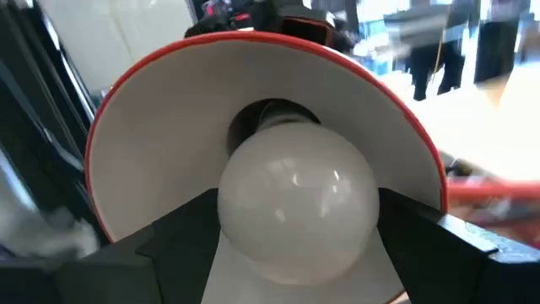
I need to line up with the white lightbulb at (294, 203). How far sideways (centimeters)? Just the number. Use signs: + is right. -0.5
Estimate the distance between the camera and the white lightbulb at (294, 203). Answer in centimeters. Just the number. 7.9
